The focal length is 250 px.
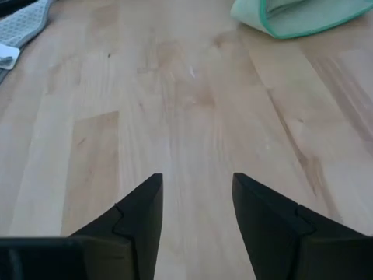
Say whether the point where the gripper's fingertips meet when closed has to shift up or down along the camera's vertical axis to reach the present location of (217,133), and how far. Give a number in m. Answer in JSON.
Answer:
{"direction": "up", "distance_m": 0.026}

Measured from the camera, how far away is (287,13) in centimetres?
28.4

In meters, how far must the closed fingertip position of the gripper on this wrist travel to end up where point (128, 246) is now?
0.06

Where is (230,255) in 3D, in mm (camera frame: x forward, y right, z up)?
(163, 28, -75)

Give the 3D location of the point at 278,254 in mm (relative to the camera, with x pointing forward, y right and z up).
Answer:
(69, 25, -31)

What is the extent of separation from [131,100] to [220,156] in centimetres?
11.1

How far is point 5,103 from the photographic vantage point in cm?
29.1

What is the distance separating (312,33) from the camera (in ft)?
0.86

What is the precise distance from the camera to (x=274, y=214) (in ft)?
0.23

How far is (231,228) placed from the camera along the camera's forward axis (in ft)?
0.56

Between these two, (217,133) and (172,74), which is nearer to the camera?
(217,133)

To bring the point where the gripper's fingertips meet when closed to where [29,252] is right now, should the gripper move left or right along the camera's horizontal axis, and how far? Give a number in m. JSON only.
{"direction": "left", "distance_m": 0.028}

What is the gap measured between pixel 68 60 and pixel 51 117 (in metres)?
0.09

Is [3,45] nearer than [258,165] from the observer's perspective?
No

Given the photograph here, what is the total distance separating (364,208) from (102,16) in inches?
14.93

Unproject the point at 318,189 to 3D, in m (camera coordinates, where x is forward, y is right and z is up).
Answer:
(0.176, 0.091, -0.034)

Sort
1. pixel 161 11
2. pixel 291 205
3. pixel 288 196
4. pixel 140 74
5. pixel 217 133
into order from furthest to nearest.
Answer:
1. pixel 161 11
2. pixel 140 74
3. pixel 217 133
4. pixel 288 196
5. pixel 291 205

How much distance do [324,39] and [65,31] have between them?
33.4 cm

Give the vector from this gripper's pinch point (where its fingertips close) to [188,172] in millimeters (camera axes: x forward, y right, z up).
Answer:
(91, -4, -6)

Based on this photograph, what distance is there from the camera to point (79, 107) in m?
0.26

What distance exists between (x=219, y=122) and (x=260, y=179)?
0.201 feet

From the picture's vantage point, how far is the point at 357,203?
0.548ft

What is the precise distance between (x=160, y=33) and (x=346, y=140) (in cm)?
23.3

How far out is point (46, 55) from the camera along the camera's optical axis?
33.1 cm

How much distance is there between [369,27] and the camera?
25.2cm

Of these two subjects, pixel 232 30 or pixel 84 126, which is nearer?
pixel 84 126

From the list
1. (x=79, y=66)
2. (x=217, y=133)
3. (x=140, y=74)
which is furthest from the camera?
(x=79, y=66)
